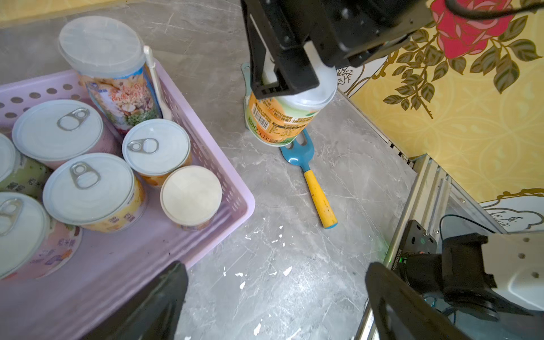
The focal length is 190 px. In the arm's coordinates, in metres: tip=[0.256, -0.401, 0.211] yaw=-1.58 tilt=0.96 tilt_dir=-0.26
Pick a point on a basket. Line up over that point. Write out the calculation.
Basket: at (51, 307)
Going straight down, the gripper lands at: (226, 265)
Offset right in the picture ≈ -0.180 m
Offset up in the picture ≈ -0.036 m
Picture right, in the arm's axes = (cos(yaw), sin(yaw)) = (cos(-1.58), sin(-1.58)) = (-0.009, -1.000)
Picture up, in the arm's axes = (-sin(yaw), cos(yaw)) = (1.000, -0.009)
Move = offset right · picture right + offset up · picture up = -0.180 · (-0.009, -1.000) + (-0.036) · (1.000, -0.009) = (-0.034, 0.180) m
New position = tip + move = (0.256, -0.401) + (-0.034, 0.180) = (0.222, -0.221) m
Distance to move = √((-0.034)² + 0.180²) = 0.183 m
Lined up before moving (within 0.02 m)? 0.183 ≥ 0.02, so no
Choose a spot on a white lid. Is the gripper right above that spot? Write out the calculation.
White lid: at (161, 157)
Going straight down, the gripper lands at: (226, 265)
Offset right in the picture ≈ -0.098 m
Offset up in the picture ≈ 0.116 m
Picture right, in the arm's axes = (cos(yaw), sin(yaw)) = (cos(-1.58), sin(-1.58)) = (-0.009, -1.000)
Picture up, in the arm's axes = (-sin(yaw), cos(yaw)) = (1.000, -0.009)
Move = offset right · picture right + offset up · picture up = -0.098 · (-0.009, -1.000) + 0.116 · (1.000, -0.009) = (0.117, 0.097) m
New position = tip + move = (0.256, -0.401) + (0.117, 0.097) = (0.373, -0.304) m
Distance to move = √(0.117² + 0.097²) = 0.152 m
Lined up (within 0.02 m)? 0.152 ≥ 0.02, so no
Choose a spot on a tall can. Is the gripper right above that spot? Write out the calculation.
Tall can: at (95, 197)
Going straight down, the gripper lands at: (226, 265)
Offset right in the picture ≈ -0.150 m
Offset up in the picture ≈ 0.063 m
Picture right, in the arm's axes = (cos(yaw), sin(yaw)) = (cos(-1.58), sin(-1.58)) = (-0.009, -1.000)
Picture up, in the arm's axes = (-sin(yaw), cos(yaw)) = (1.000, -0.009)
Move = offset right · picture right + offset up · picture up = -0.150 · (-0.009, -1.000) + 0.063 · (1.000, -0.009) = (0.064, 0.149) m
New position = tip + move = (0.256, -0.401) + (0.064, 0.149) = (0.320, -0.252) m
Distance to move = √(0.064² + 0.149²) = 0.162 m
Lined up (within 0.02 m)? 0.162 ≥ 0.02, so no
